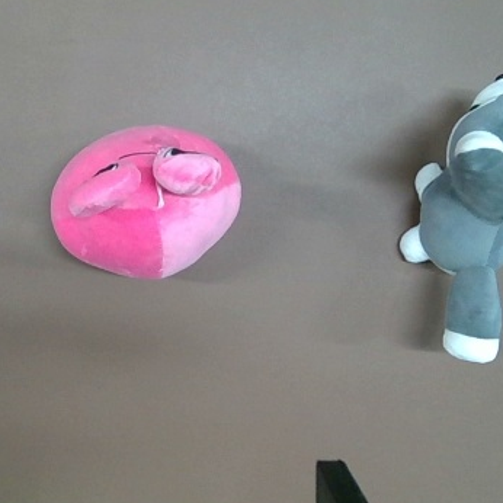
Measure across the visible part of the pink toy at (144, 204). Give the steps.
Real size ~ 14.7 cm
Endpoints: (121, 273), (170, 127)
Apparent size = sqrt((170 - 121)**2 + (273 - 127)**2) = 154 px
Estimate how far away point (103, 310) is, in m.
0.66
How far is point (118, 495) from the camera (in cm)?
69.6
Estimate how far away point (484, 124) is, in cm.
49.3
